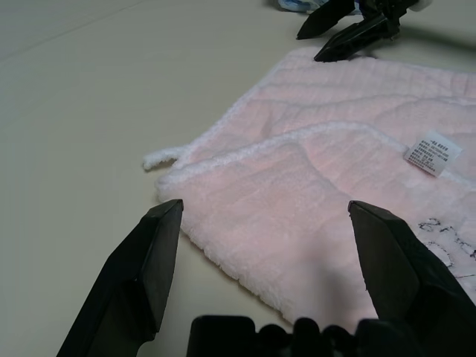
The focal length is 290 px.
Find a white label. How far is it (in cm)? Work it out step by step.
Pixel: (433, 152)
Endpoints: (416, 140), (447, 165)
Apparent size = √((447 - 416)² + (165 - 140)²) = 40 px
Actual size ≈ 2.8 cm
Distance from the camera = focal length · actual size / apparent size = 290 · 2.8 / 40 = 20.3 cm
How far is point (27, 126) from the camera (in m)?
0.265
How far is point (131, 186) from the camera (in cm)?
21.6
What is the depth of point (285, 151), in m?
0.224
